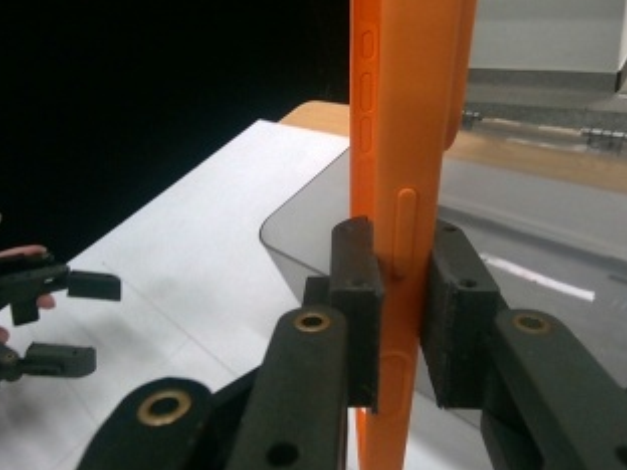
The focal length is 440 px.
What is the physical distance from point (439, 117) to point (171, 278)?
1.409 feet

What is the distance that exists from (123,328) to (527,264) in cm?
36.7

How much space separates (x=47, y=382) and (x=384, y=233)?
1.426ft

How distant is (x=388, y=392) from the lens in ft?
0.324

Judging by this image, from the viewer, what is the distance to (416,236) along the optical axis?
0.270 ft

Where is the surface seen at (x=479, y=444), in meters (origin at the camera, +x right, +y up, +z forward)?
(0.097, -0.123, 0.248)

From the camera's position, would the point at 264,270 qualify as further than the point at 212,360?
Yes

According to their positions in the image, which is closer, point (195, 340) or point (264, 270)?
point (195, 340)

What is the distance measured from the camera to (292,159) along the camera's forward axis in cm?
55.8

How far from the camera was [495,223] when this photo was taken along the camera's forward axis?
0.365m

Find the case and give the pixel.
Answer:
(408, 193)

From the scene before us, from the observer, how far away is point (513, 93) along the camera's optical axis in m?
1.587

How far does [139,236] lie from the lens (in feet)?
1.779

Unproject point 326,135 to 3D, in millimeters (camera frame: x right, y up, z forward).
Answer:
(19, 131, 576)

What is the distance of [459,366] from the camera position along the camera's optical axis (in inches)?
2.98

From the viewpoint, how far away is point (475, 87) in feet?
5.561

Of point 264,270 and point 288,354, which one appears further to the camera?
point 264,270

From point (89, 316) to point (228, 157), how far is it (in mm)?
266
